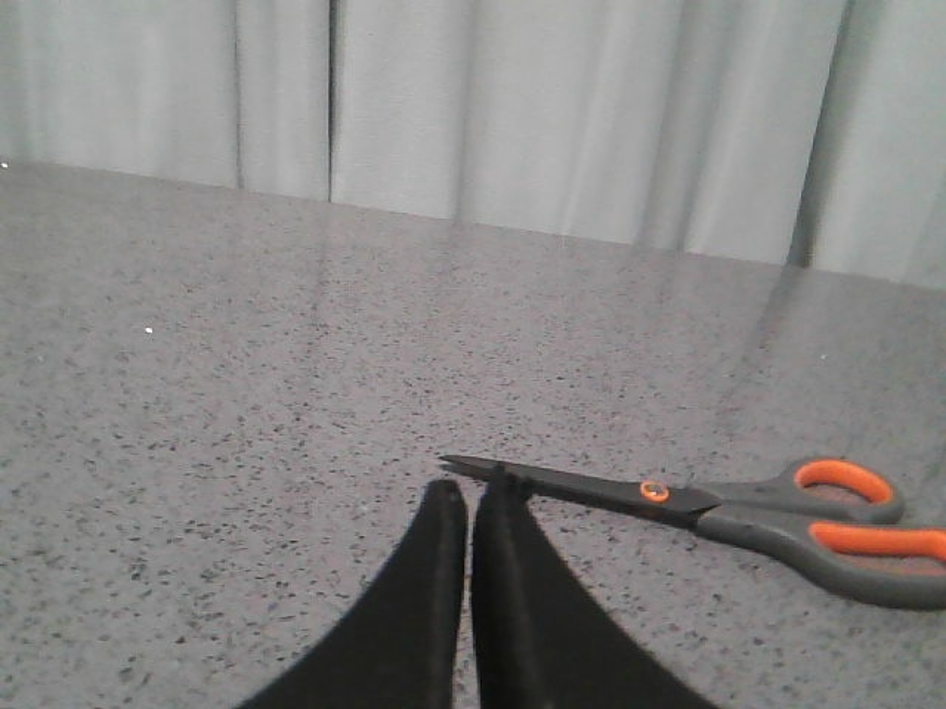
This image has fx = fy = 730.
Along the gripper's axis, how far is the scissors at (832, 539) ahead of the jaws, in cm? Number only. 12.4
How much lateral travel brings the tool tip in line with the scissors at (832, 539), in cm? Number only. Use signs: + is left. -13.3
